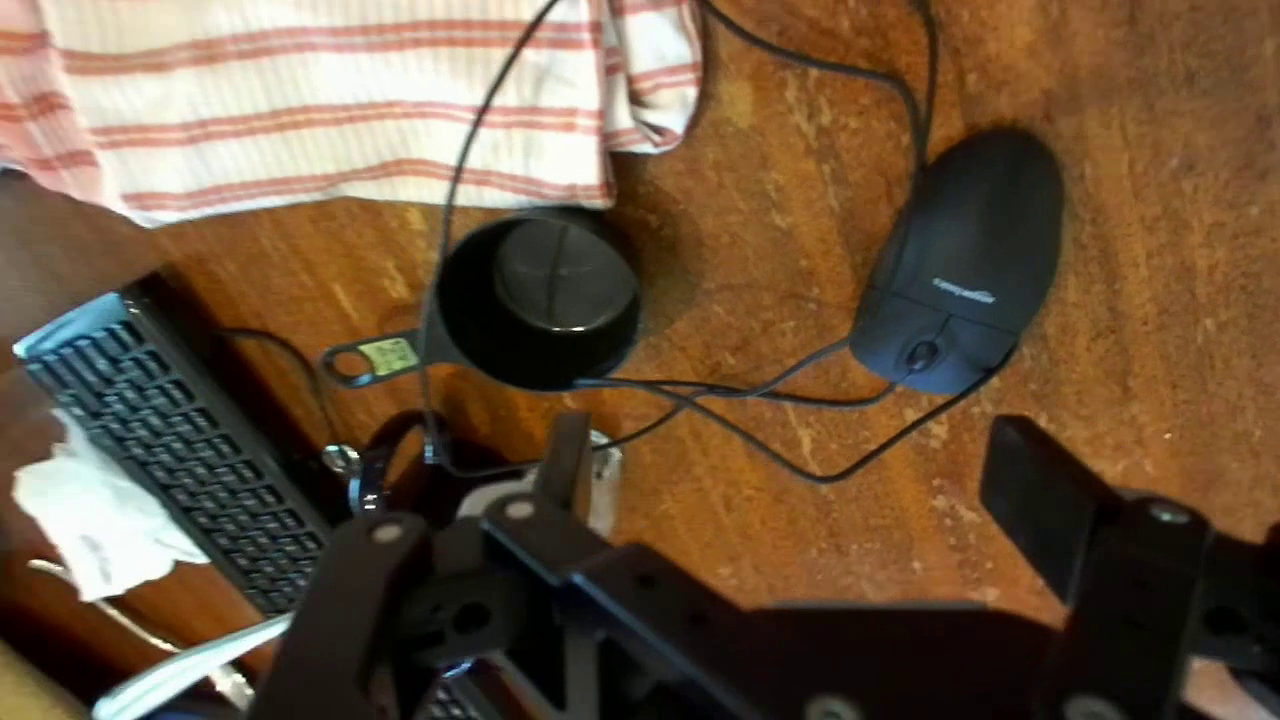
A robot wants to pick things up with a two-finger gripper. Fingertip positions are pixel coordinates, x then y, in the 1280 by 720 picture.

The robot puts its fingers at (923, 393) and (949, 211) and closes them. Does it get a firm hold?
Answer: No

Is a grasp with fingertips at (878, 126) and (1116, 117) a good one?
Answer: No

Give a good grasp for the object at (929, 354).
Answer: [[850, 236], [1063, 288]]

